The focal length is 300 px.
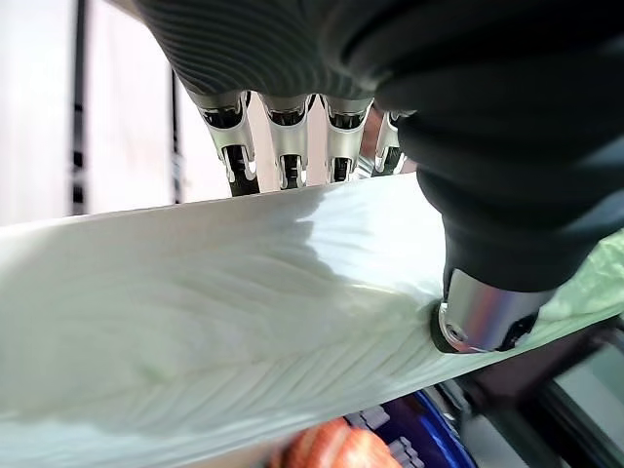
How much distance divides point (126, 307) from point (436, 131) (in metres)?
0.097

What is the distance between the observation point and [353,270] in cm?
10.8

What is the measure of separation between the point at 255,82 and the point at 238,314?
6.8 centimetres

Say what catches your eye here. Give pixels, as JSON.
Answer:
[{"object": "cabbage", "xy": [244, 302]}]

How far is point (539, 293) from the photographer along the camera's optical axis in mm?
72

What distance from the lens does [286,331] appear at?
0.319ft

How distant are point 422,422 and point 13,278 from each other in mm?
495

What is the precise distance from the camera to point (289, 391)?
0.321 feet

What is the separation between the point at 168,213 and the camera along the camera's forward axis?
0.107 metres

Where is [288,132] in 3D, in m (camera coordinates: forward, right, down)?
(0.129, -0.013, -0.051)

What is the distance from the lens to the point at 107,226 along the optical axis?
0.103 m

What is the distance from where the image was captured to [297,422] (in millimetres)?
103

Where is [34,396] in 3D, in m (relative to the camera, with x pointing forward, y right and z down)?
(0.081, -0.075, 0.038)

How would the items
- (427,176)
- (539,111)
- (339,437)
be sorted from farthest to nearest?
(339,437), (427,176), (539,111)

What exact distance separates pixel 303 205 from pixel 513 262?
67mm

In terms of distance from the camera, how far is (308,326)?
9.8 cm

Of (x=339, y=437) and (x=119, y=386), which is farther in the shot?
(x=339, y=437)

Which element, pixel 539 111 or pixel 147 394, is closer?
pixel 539 111
